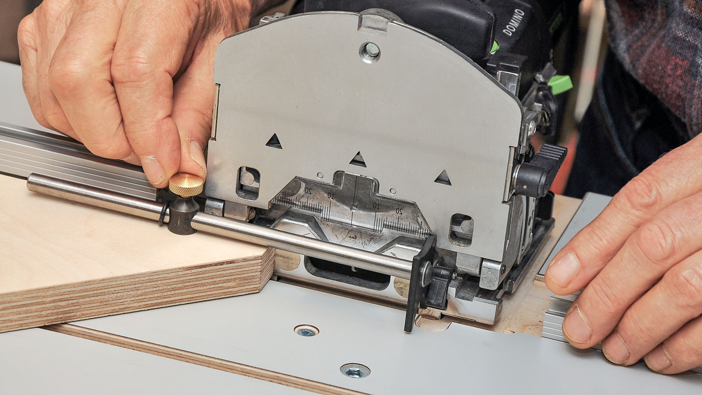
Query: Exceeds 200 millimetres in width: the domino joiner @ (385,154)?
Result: no
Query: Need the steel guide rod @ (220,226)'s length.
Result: 183 millimetres
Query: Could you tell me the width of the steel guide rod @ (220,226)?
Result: 8 millimetres
